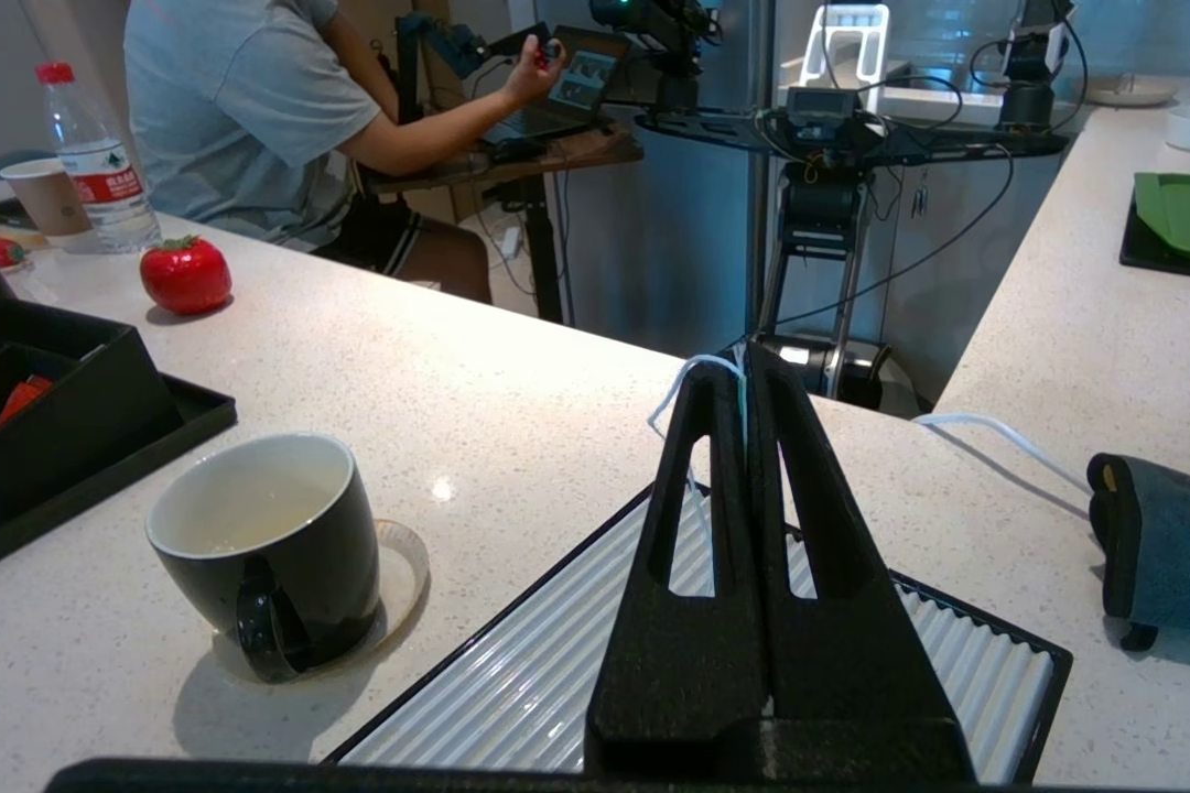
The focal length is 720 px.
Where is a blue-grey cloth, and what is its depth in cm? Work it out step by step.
Pixel: (249, 102)
Endpoints: (131, 125), (366, 125)
Size in the image = 366 - 131 = 235 px
True size ≈ 38.9 cm
Depth = focal length * true size / size in the image = 720 * 38.9 / 235 = 119.2 cm
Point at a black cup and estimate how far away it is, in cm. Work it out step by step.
Pixel: (303, 612)
Endpoints: (229, 450), (325, 662)
Size in the image = sqrt((325 - 229)^2 + (662 - 450)^2) = 233 px
True size ≈ 11.9 cm
Depth = focal length * true size / size in the image = 720 * 11.9 / 233 = 36.8 cm
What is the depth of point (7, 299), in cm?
54.5
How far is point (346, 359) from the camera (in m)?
0.631
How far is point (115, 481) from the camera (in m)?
0.485
